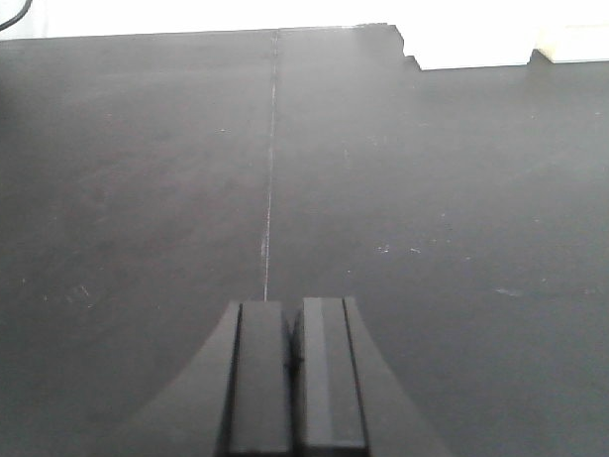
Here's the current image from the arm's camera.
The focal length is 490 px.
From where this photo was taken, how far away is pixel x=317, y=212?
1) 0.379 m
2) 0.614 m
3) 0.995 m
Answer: 1)
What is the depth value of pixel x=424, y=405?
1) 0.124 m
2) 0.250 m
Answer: 2)
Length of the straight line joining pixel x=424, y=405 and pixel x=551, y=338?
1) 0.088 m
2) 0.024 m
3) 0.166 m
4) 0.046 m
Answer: 1)
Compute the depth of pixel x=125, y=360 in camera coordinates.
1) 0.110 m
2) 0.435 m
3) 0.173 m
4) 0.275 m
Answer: 4)
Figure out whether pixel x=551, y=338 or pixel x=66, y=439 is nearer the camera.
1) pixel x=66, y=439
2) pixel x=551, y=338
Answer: 1)
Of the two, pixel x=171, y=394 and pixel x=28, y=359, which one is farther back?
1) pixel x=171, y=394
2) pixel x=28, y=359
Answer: 2)
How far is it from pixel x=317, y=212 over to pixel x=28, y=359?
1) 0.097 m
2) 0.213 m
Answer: 2)
